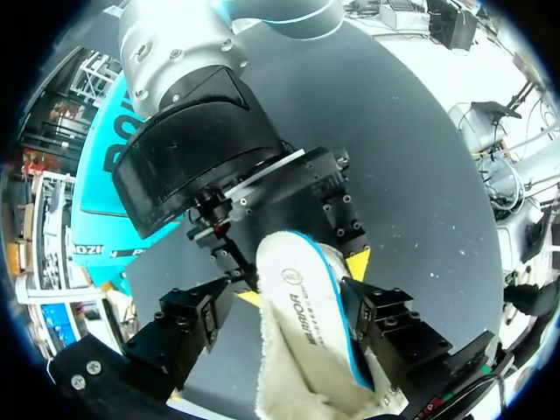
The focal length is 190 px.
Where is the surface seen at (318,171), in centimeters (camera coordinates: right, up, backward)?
(1.8, 2.4, -10.0)

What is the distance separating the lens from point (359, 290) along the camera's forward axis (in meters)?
0.082

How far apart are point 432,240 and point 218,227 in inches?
7.44

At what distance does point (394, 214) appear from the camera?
0.482ft

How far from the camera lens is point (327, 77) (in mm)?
182

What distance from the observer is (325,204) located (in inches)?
4.50

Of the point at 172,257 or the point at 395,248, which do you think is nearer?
the point at 395,248

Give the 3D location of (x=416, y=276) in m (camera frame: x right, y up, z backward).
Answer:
(0.122, -0.058, -0.133)

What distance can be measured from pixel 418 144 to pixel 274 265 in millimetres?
177

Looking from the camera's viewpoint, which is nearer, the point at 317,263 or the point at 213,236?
the point at 317,263

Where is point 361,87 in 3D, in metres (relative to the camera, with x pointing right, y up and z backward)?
(0.091, 0.151, -0.166)

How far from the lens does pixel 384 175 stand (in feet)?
0.501

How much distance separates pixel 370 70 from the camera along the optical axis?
0.534 feet

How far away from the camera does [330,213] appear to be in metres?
0.115

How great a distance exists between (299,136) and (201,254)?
18.6 centimetres

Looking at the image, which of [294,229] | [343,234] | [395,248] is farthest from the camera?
[294,229]

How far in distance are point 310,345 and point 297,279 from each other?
52 mm

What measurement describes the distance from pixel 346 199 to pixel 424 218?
0.309ft

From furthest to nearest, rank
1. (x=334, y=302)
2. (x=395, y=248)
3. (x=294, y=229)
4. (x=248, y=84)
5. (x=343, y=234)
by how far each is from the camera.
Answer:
1. (x=248, y=84)
2. (x=294, y=229)
3. (x=395, y=248)
4. (x=343, y=234)
5. (x=334, y=302)

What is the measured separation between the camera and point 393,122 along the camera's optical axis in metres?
0.152

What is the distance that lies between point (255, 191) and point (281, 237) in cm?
3.1

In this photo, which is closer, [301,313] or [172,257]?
[301,313]

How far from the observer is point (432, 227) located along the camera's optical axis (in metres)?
0.132
